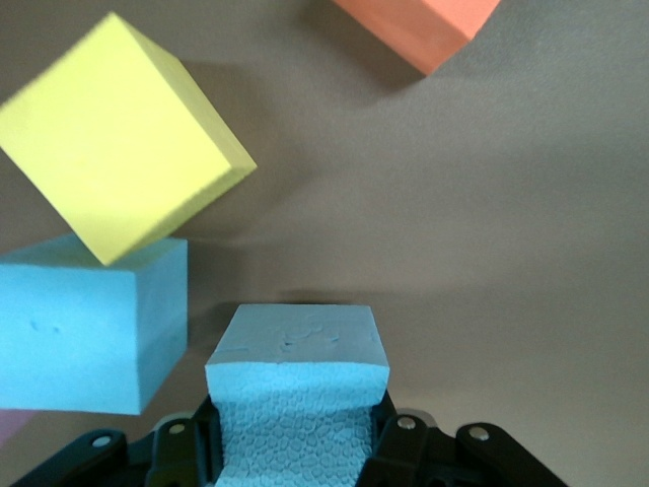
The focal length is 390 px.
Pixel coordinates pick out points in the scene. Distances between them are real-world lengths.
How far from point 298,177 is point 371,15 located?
0.076 metres

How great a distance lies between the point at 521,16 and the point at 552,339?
0.164 m

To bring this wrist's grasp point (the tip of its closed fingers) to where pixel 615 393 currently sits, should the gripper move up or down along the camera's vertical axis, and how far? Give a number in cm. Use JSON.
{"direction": "down", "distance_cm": 2.4}

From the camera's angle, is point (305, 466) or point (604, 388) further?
point (604, 388)

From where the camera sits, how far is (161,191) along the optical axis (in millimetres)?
135

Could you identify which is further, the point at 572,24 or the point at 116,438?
the point at 572,24

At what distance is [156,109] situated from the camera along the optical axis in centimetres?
12.9

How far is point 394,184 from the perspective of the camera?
0.637 feet

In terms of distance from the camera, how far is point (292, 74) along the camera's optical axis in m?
0.181

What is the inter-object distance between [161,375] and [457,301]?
15.0cm

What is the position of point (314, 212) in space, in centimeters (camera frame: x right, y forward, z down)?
(-0.6, 19.5, -1.6)

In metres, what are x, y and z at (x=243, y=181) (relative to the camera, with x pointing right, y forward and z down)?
(-0.040, 0.191, -0.031)

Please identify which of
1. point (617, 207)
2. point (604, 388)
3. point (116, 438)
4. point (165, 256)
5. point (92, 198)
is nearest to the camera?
point (116, 438)

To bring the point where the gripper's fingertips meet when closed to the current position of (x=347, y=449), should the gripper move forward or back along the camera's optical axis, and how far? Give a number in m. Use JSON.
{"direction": "back", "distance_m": 0.037}

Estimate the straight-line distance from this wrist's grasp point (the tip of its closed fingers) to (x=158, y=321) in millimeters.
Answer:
67

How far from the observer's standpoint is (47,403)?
153mm

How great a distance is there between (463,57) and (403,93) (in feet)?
0.107

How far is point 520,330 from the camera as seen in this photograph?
0.211 metres

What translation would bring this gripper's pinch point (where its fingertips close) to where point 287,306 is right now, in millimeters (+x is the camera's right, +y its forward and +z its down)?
(-7, 10, -32)

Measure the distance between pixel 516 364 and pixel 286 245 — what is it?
0.143m

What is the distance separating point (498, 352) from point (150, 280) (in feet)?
0.591

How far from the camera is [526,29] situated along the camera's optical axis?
7.11 inches

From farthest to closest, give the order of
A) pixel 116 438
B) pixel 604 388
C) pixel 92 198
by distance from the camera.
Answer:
pixel 604 388, pixel 92 198, pixel 116 438

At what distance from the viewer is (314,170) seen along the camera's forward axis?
0.191 metres

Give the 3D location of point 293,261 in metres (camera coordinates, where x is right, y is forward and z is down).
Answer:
(-0.017, 0.200, 0.008)

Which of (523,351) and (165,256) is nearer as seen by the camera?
(165,256)

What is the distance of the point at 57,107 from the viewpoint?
12.9 centimetres
